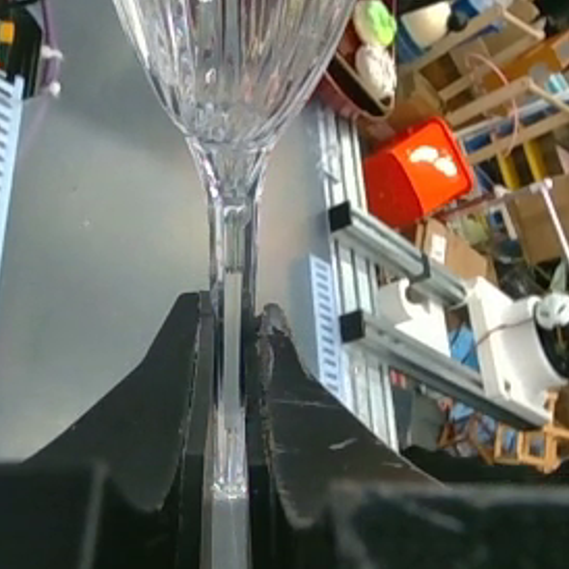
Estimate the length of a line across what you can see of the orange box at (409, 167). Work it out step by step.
Physical span ≈ 26.0 cm
Edge pixels: (394, 142), (434, 210)
Span in pixels = √((434 - 394)² + (210 - 142)²) = 79 px
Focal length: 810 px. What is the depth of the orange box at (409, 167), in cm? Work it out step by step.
Distance from the camera = focal length · physical span / span in pixels = 810 · 26.0 / 79 = 266.6 cm
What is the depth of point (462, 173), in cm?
292.6
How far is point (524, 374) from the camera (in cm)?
95.1
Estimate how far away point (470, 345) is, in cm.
96.8
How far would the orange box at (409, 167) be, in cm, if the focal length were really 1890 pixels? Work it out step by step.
Distance from the camera = focal length · physical span / span in pixels = 1890 · 26.0 / 79 = 622.0 cm
